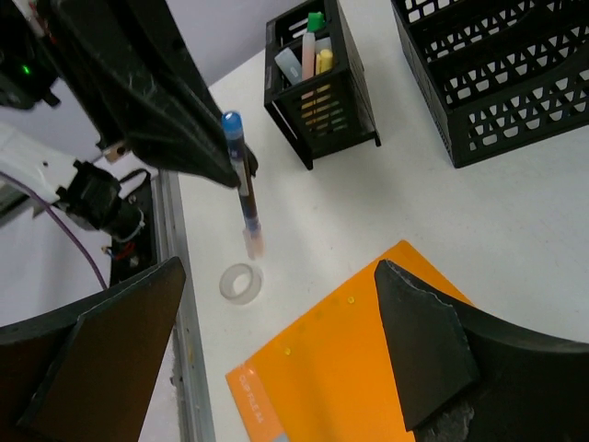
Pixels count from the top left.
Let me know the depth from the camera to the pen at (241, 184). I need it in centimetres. 20.5 centimetres
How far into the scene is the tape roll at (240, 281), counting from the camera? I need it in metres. 0.474 metres
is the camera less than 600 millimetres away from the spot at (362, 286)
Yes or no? Yes
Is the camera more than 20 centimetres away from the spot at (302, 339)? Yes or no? Yes
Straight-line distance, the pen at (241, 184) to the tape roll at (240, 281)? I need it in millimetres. 288 millimetres
